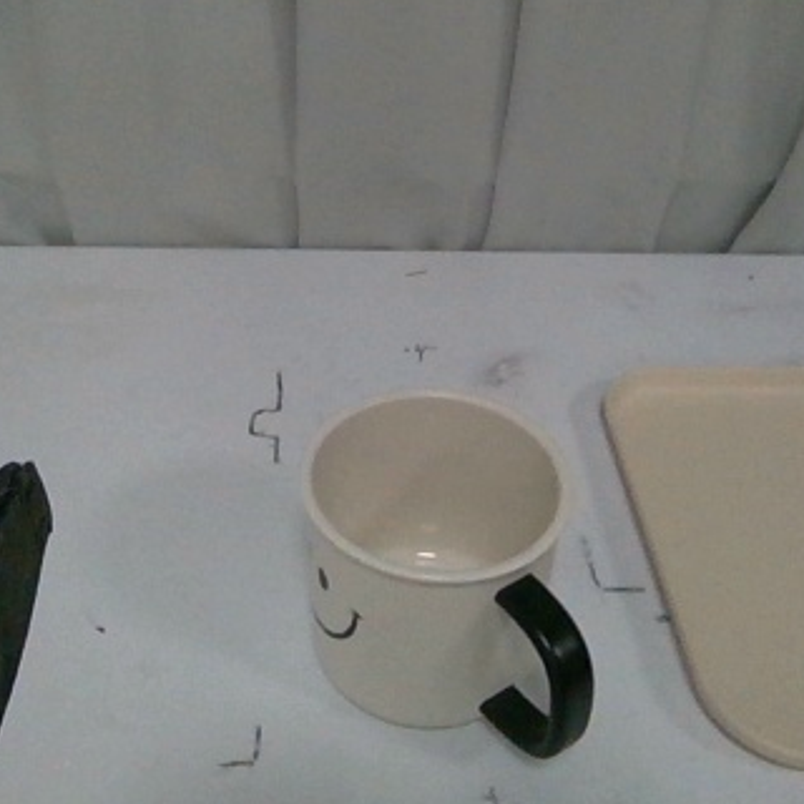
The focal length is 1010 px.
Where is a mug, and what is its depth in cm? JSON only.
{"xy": [435, 496], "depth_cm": 41.6}
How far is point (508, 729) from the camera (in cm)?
34.2
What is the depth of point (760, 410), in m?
0.512
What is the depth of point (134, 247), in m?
0.640
